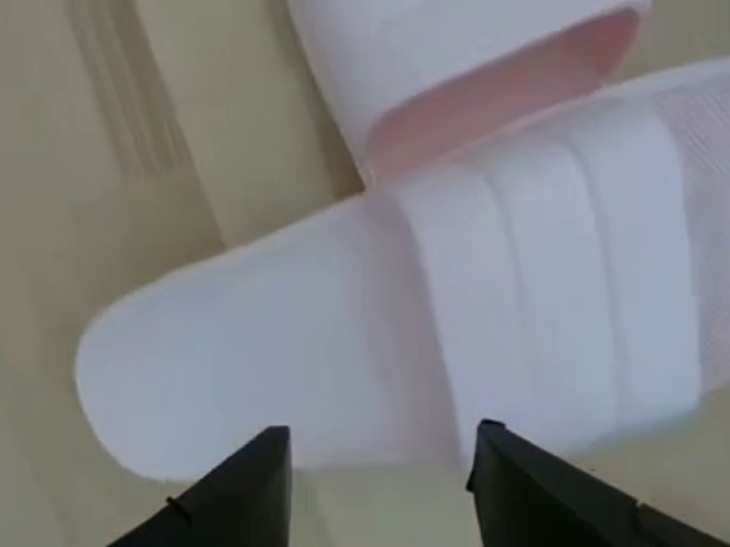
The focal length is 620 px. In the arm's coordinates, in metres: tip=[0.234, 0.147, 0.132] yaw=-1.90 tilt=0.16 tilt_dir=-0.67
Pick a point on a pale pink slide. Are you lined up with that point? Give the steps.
Pale pink slide: pixel (576, 259)
Spot straight below the gripper: (337, 342)
Offset right in the image ≈ 0.060 m
Offset up in the image ≈ 0.030 m
Image right, in the arm's axes = (cos(yaw), sin(yaw)) = (cos(-1.90), sin(-1.90)) = (-0.323, -0.946)
Image up, in the arm's axes = (-sin(yaw), cos(yaw)) = (0.946, -0.323)
Move = offset right * image right + offset up * image up = 0.060 * (-0.323, -0.946) + 0.030 * (0.946, -0.323) = (0.009, -0.066) m
New position = tip + move = (0.234, 0.147) + (0.009, -0.066) = (0.243, 0.081) m
Distance to move = sqrt(0.009^2 + (-0.066)^2) = 0.067 m
Lined up (within 0.02 m)? 0.067 >= 0.02, so no
